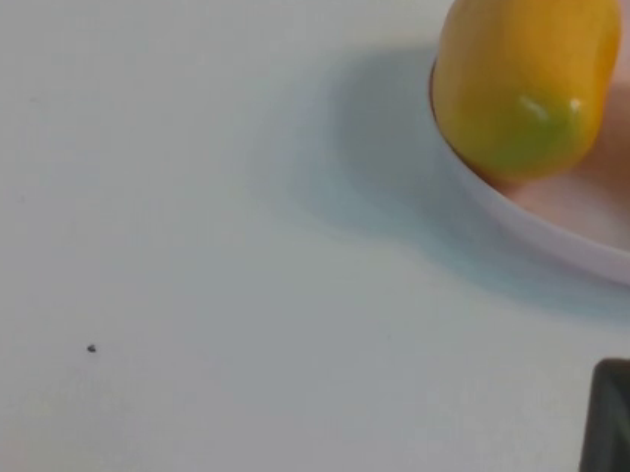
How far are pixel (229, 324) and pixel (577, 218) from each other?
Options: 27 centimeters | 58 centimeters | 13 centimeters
13 centimeters
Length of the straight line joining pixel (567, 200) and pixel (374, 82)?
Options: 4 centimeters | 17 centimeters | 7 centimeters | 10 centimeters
10 centimeters
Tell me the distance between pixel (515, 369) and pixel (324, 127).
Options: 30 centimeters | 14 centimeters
14 centimeters
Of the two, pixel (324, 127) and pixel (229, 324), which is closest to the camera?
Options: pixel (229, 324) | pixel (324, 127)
pixel (229, 324)
